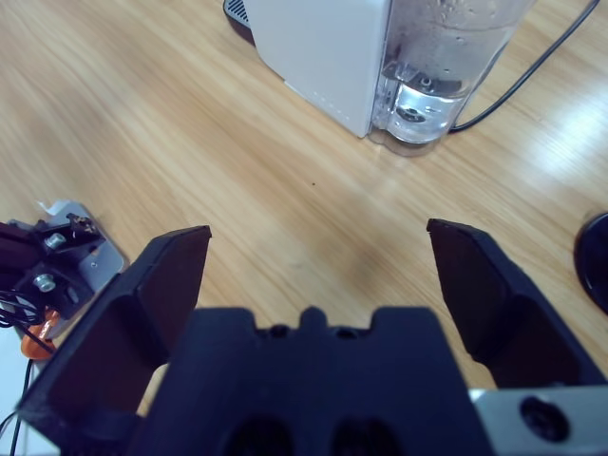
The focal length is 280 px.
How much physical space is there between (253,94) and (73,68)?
26.9 cm

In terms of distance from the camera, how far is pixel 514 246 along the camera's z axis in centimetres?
27.2

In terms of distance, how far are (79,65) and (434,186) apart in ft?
1.631

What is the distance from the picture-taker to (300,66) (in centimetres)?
29.3

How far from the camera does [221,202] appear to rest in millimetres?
307

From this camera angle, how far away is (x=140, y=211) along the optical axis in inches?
12.28

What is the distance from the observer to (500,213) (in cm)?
28.1

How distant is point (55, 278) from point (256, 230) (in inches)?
7.67

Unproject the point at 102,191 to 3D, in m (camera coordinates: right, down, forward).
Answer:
(-0.241, -0.058, 0.323)

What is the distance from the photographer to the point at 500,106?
313 millimetres

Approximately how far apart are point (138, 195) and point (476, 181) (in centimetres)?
36.7

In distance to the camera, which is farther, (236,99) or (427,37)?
(236,99)

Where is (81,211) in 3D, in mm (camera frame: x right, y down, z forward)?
(-255, -33, 310)

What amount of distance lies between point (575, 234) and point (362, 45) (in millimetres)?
266

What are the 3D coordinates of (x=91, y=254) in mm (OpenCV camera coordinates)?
(-230, 13, 293)

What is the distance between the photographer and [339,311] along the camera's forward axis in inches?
10.54

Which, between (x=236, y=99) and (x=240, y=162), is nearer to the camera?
(x=240, y=162)

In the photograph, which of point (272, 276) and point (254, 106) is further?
point (254, 106)

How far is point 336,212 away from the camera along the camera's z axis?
295 millimetres

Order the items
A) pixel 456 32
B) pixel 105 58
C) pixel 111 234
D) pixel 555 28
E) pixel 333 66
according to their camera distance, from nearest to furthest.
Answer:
pixel 456 32
pixel 333 66
pixel 111 234
pixel 555 28
pixel 105 58

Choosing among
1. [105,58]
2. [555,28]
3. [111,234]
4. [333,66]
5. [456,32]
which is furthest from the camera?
[105,58]

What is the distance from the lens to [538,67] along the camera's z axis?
322mm
